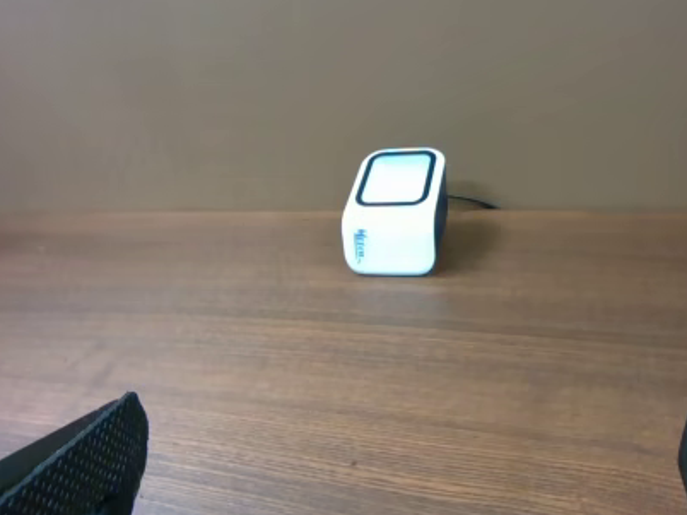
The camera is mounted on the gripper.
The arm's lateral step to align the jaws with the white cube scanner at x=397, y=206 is 0.018m left.
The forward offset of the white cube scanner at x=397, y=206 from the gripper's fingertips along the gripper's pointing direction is 0.404m.
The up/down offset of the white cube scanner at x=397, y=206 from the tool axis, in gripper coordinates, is 0.128m down.
